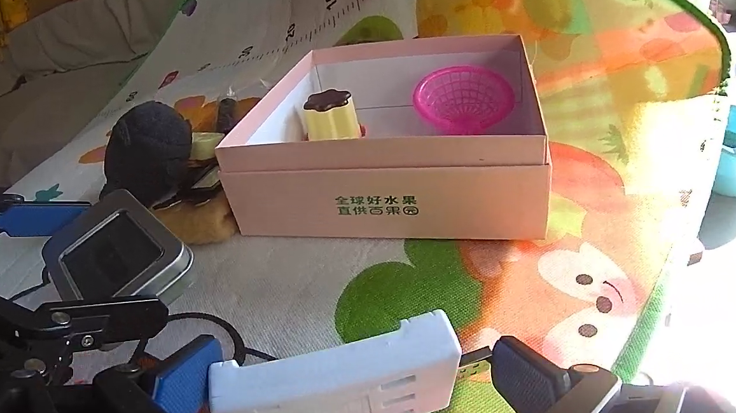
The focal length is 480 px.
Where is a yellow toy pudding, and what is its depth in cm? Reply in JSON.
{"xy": [330, 115], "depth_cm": 37.5}
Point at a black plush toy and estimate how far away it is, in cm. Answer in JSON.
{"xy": [149, 150], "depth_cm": 34.9}
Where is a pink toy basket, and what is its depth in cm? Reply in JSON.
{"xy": [464, 99], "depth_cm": 37.4}
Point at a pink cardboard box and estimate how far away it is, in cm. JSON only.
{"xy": [387, 194], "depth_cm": 27.0}
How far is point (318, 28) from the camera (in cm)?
65.1
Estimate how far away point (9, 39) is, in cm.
165.3
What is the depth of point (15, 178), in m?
1.074
